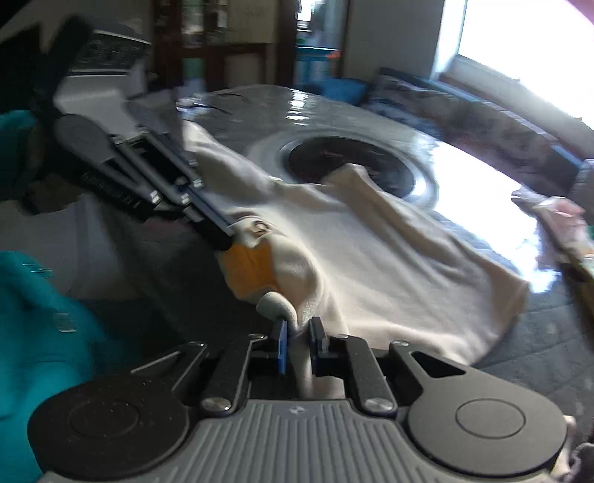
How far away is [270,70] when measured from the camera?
7.956 feet

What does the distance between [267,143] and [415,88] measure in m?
1.687

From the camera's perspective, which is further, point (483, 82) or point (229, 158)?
point (483, 82)

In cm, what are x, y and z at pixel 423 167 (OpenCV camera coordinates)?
(23.9, -17.1, 46.9)

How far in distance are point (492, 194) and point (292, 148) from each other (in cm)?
40.6

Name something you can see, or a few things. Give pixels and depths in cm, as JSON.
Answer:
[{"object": "sweatshirt", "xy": [371, 252], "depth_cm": 28.7}]

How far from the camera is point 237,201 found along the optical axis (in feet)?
1.094

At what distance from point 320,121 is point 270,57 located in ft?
8.180

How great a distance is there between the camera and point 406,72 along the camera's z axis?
165.0cm

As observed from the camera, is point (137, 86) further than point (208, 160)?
Yes

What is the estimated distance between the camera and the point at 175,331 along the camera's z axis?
0.690 feet

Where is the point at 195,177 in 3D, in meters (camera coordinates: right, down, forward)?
(-0.082, -0.063, 0.201)

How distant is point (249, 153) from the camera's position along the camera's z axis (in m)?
0.438

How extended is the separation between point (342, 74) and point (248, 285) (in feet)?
8.145

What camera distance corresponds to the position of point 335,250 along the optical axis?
0.282 meters

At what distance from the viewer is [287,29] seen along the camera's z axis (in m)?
2.087

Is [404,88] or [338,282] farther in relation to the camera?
[404,88]

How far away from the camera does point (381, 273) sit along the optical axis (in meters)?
0.268
